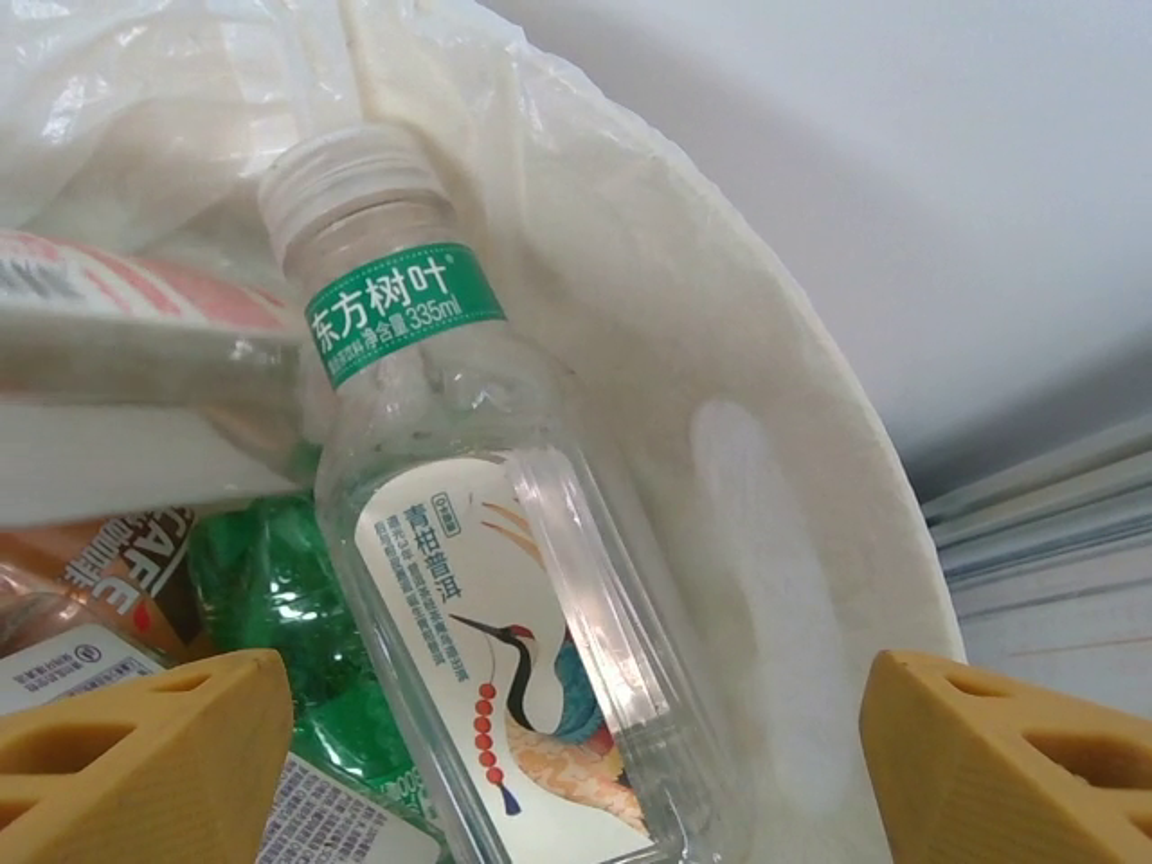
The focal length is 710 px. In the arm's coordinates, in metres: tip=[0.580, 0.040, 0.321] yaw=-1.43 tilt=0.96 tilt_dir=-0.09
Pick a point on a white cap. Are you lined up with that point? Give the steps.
White cap: pixel (353, 162)
Going straight down, the gripper lands at: (514, 705)
Error right in the image ≈ -0.043 m
Error up in the image ≈ 0.108 m
Image right, in the arm's axes = (cos(yaw), sin(yaw)) = (cos(-1.43), sin(-1.43)) = (0.140, -0.990)
Image up, in the arm's axes = (-sin(yaw), cos(yaw)) = (0.990, 0.140)
Move = error right × image right + error up × image up = -0.043 × (0.140, -0.990) + 0.108 × (0.990, 0.140) = (0.101, 0.058) m
Goal = tip + move = (0.580, 0.040) + (0.101, 0.058) = (0.681, 0.098) m
Length of the move = √(0.101² + 0.058²) = 0.116 m
Lined up (within 0.02 m)? 0.116 ≥ 0.02, so no
